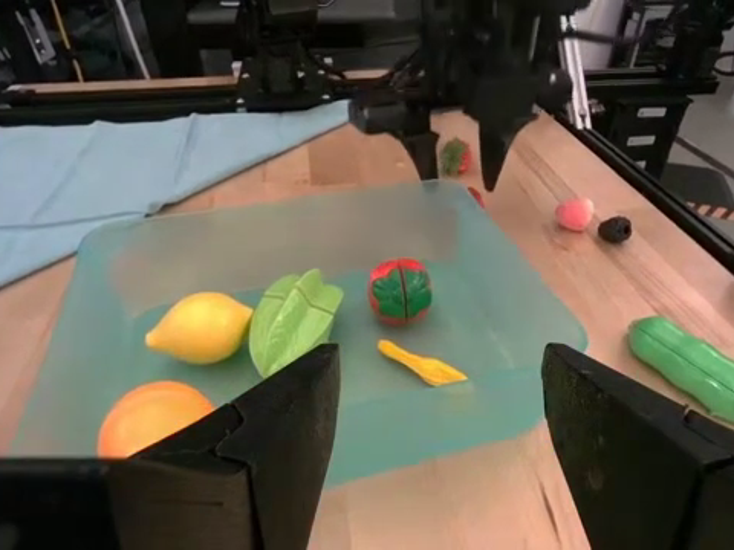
- The spot at [155, 236] — depth? In mm, please. No need to be exact.
- about 333 mm
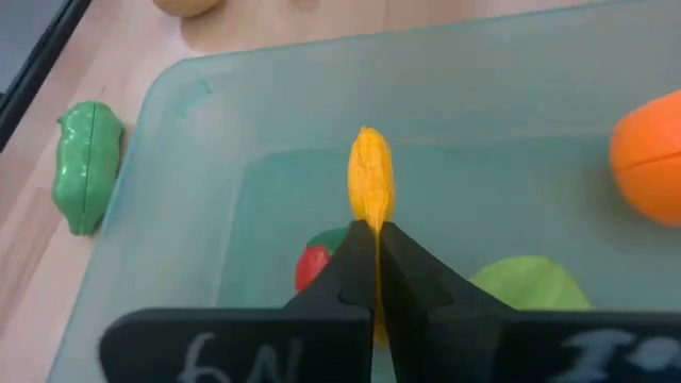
- The spot at [7, 185] — depth? In mm, please. No need to be exact.
- about 243 mm
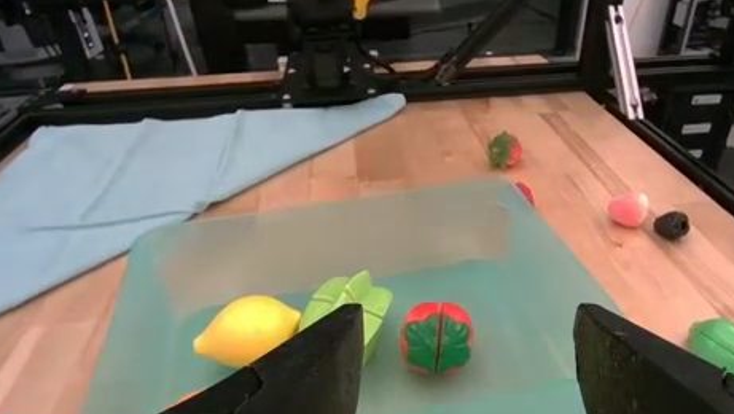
- The spot at [327, 249] — depth? In mm, please. No need to be exact.
- about 377 mm
